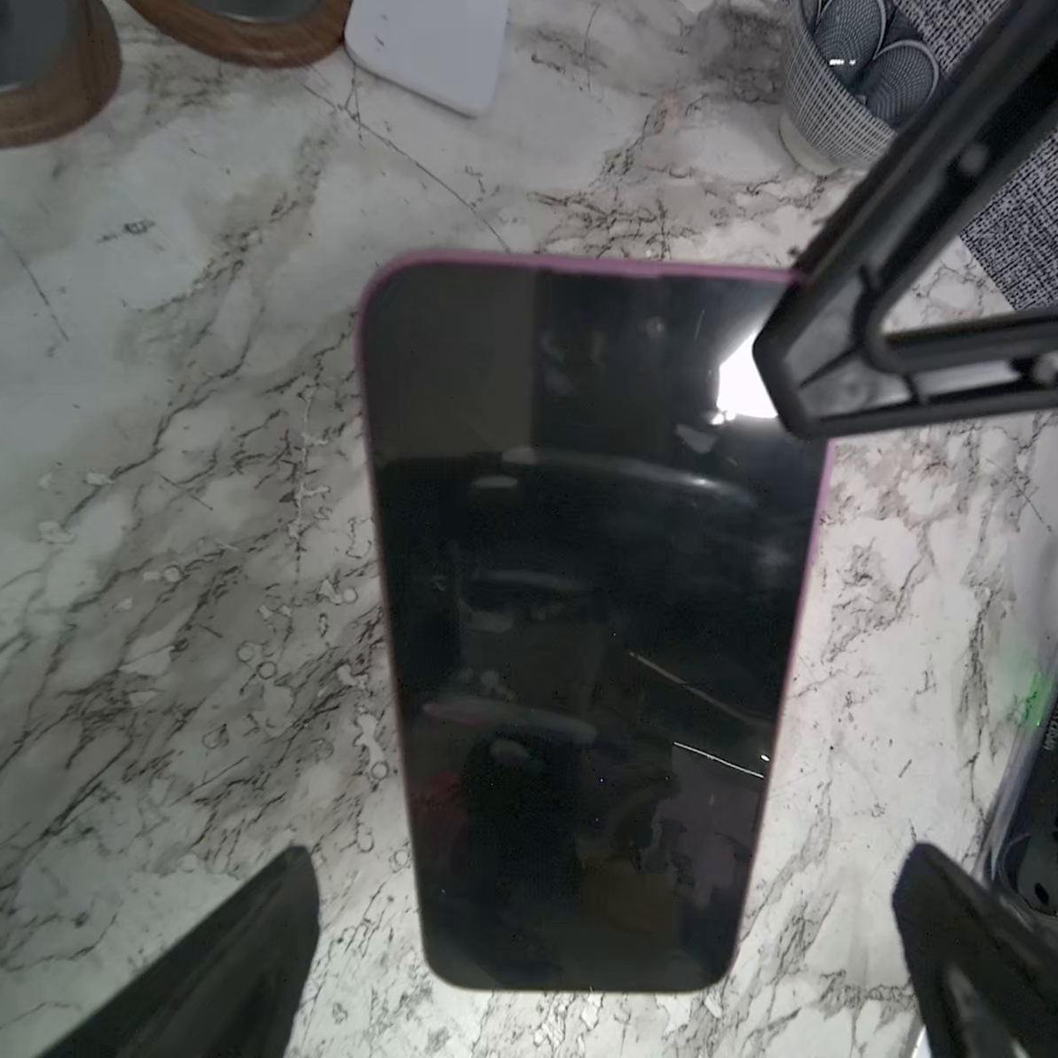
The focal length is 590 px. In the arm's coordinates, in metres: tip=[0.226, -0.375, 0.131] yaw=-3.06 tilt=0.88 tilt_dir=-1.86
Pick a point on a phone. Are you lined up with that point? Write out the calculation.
Phone: pixel (600, 490)
Going straight down, the gripper lands at: (549, 864)
Offset right in the picture: about -0.009 m, ignoring height (the point only appears right of the landing spot because of the viewpoint)
Offset up in the picture: about 0.055 m
Picture right, in the arm's axes = (cos(yaw), sin(yaw)) = (cos(-3.06), sin(-3.06)) = (-0.997, -0.082)
Picture up, in the arm's axes = (-sin(yaw), cos(yaw)) = (0.082, -0.997)
Move = offset right * picture right + offset up * picture up = -0.009 * (-0.997, -0.082) + 0.055 * (0.082, -0.997) = (0.013, -0.054) m
Target = tip + move = (0.226, -0.375) + (0.013, -0.054) = (0.239, -0.429) m
Distance to move = sqrt(0.013^2 + (-0.054)^2) = 0.056 m
Lined up (within 0.02 m)? 0.056 >= 0.02, so no
